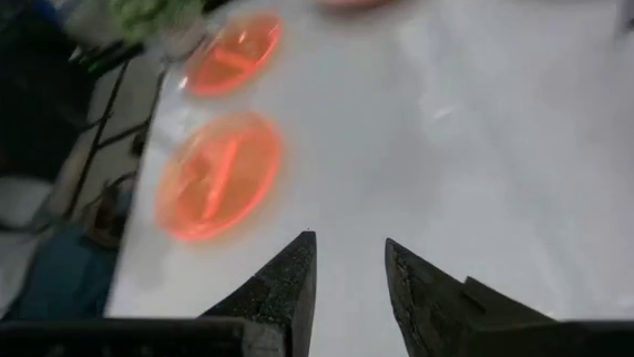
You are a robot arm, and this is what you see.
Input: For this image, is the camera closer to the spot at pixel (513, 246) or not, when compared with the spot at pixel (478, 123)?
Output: yep
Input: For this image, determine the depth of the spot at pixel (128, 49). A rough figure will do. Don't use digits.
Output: seventy centimetres
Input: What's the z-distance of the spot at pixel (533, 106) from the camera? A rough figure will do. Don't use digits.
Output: twenty-eight centimetres
